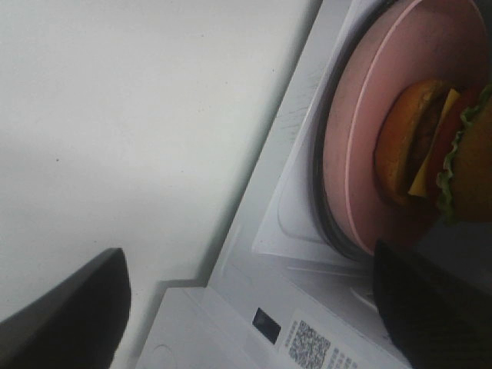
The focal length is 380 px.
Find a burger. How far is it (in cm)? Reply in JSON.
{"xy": [433, 154], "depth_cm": 27.5}
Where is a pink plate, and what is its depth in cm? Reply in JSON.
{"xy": [420, 40], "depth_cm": 30.7}
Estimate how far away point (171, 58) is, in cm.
24.6
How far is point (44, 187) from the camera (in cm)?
22.1
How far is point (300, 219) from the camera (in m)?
0.292
